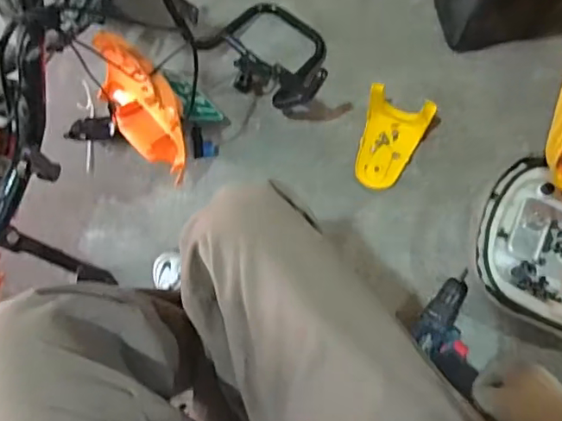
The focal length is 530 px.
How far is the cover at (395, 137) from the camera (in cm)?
88.6
